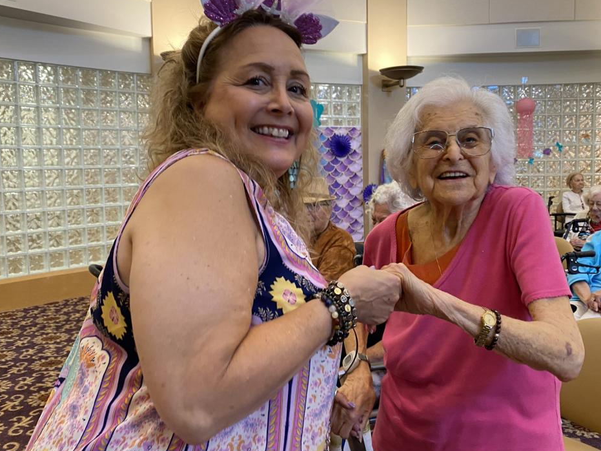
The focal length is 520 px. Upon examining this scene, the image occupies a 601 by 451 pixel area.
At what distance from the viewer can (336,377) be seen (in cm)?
98

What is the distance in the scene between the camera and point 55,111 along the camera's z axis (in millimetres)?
5999

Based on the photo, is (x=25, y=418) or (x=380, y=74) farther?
(x=380, y=74)

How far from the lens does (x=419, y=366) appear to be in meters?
1.25

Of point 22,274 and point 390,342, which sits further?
point 22,274

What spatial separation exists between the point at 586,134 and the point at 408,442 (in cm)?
803

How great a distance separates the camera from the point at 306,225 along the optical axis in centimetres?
118

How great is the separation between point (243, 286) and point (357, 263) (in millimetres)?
2857

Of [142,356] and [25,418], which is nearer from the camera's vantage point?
[142,356]

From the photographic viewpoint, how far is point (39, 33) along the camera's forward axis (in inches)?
228

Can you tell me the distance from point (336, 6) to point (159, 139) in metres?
7.00

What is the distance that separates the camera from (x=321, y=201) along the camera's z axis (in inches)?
126

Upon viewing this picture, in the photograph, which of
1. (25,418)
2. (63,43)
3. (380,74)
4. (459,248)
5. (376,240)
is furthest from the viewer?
(380,74)

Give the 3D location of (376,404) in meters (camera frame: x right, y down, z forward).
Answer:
(0.33, 0.77, 2.26)

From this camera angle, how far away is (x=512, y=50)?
7572 millimetres

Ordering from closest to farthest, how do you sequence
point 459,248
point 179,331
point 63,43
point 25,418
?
point 179,331 < point 459,248 < point 25,418 < point 63,43

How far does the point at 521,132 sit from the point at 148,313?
8288 millimetres

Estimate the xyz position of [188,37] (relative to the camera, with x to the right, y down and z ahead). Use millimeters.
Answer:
(-216, -365, 1014)

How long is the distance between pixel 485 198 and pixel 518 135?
7.47 metres

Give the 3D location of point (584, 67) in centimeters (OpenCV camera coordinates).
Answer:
(438, -243, 775)

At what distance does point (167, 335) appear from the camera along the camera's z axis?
0.66 meters

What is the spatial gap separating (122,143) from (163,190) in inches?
245

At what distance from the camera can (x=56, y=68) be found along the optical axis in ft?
19.6
